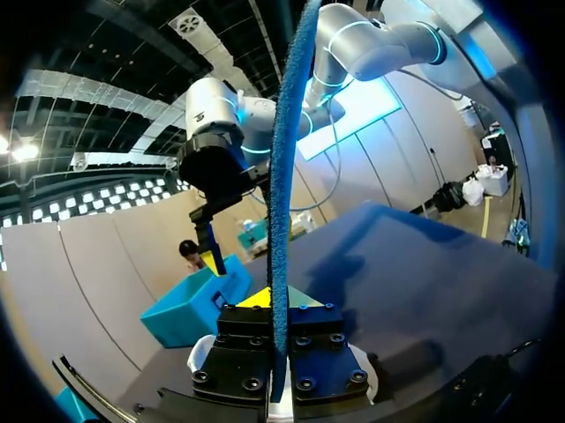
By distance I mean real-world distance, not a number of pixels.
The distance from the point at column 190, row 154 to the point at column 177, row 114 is 633 cm.
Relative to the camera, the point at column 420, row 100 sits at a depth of 147 cm.
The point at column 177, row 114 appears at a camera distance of 463 cm.
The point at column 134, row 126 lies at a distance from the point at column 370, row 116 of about 610 cm.
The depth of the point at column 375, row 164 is 188 cm.
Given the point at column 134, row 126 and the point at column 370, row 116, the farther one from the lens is the point at column 134, row 126.
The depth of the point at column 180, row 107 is 448 cm.
